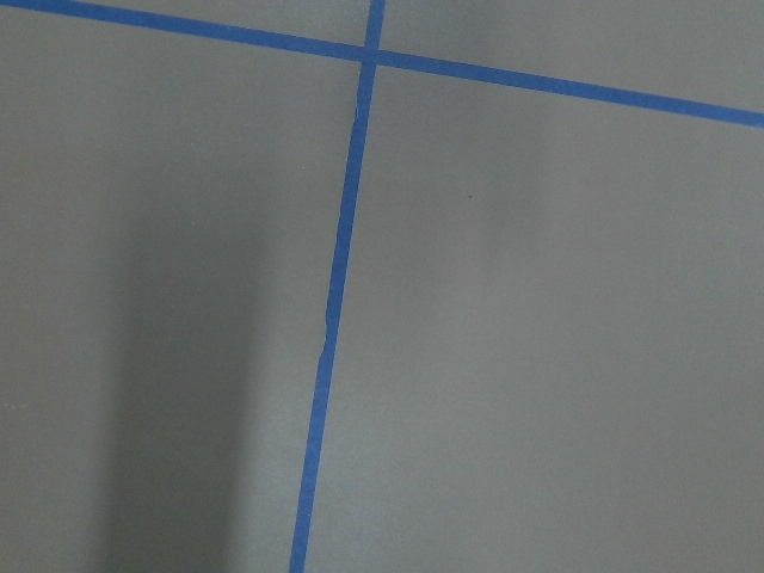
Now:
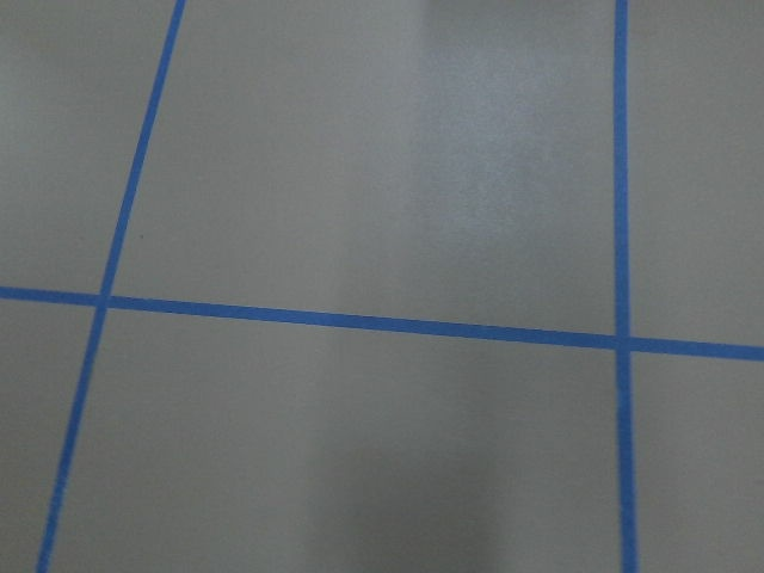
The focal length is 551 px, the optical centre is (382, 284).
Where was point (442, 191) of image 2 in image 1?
out of view
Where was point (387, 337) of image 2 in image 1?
[120, 31]
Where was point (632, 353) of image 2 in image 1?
[379, 68]
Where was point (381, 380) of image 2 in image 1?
[112, 79]
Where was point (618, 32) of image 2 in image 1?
out of view
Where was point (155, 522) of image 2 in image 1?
out of view
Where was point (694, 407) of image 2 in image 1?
[430, 125]
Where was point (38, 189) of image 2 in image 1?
out of view
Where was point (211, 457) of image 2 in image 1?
out of view
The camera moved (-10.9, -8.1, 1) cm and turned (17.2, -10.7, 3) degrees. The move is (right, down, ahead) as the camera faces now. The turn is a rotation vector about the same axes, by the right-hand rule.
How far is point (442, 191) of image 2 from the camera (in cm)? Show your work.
In image 1: out of view, so can't triangulate
Estimated depth ≈ 43.9 cm
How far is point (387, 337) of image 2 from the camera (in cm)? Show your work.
In image 1: (120, 31)
Lens distortion: small
With the camera's turn undone = (120, 31) rotated by (-17.2, 10.7, -3) degrees = (246, 231)
Disparity in x = 246 - 387 = -141 px
Pixels from centre = 246 - 382 = -136 px
Depth = (focal length × move right - pixels from centre × move ahead) / disparity = (551 × (-10.9) - (-136) × 1) / (-141) = (-6005.9 - (-136)) / (-141) = -5869.9 / (-141) = 41.6 cm
